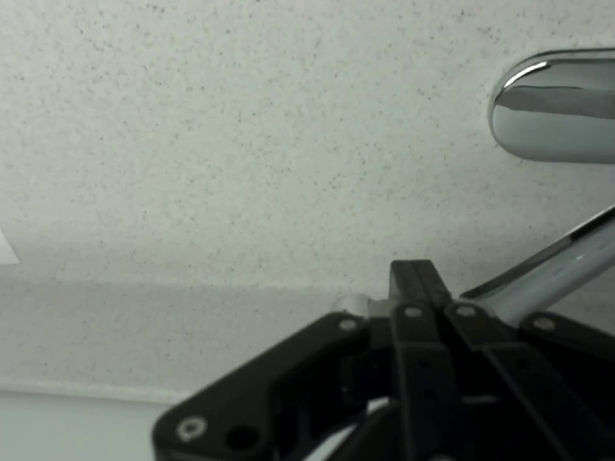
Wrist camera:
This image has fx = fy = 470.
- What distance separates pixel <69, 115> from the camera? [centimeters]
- 30.9 centimeters
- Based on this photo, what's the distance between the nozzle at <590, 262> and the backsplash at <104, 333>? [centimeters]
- 31.3 centimeters
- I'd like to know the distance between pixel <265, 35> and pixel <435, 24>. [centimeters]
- 9.0 centimeters
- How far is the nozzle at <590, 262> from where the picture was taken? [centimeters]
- 18.4 centimeters
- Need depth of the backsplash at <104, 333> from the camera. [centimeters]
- 34.7 centimeters
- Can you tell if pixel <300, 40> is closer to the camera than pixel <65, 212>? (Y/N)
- Y
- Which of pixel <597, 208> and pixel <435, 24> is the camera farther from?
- pixel <597, 208>
